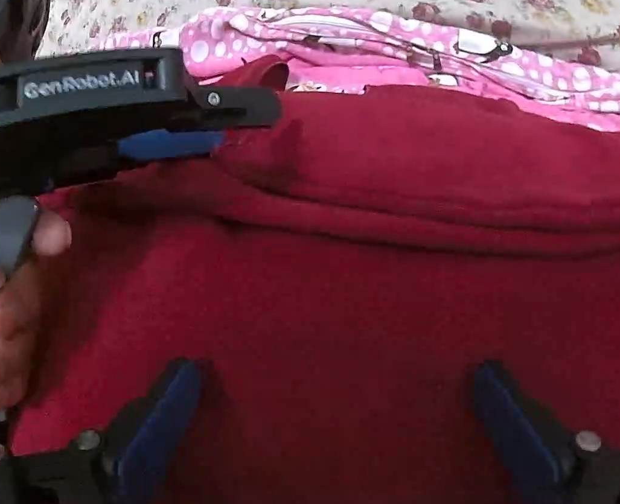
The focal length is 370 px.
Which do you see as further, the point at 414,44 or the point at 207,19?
the point at 207,19

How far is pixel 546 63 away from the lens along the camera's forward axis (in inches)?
9.56

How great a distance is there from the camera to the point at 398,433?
0.09 metres

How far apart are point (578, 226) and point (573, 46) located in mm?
238

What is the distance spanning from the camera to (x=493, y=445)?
0.09 meters

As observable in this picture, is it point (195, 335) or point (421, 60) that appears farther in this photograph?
point (421, 60)

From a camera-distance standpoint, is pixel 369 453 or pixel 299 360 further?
pixel 299 360

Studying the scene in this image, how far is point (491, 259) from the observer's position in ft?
0.41

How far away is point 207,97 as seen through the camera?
0.13 metres

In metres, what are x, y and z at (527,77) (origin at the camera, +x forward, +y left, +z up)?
(0.248, -0.180, 0.149)

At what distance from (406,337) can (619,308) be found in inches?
3.27

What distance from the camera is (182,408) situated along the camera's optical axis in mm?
95

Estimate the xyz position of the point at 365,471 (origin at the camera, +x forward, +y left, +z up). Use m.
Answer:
(0.089, -0.015, -0.061)

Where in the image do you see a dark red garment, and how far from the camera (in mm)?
(361,319), 119 mm

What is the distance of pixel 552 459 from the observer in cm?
5.8

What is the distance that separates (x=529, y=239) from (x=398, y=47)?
0.23m

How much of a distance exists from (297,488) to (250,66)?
30.0cm

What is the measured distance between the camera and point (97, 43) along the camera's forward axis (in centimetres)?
42.0
